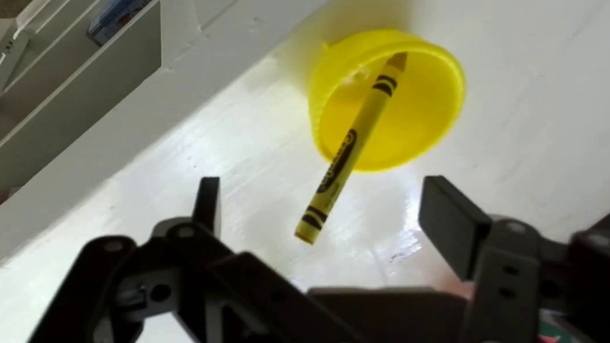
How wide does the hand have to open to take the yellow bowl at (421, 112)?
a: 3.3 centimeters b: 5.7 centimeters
b
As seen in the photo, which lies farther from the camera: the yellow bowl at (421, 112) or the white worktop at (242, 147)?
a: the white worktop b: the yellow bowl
a
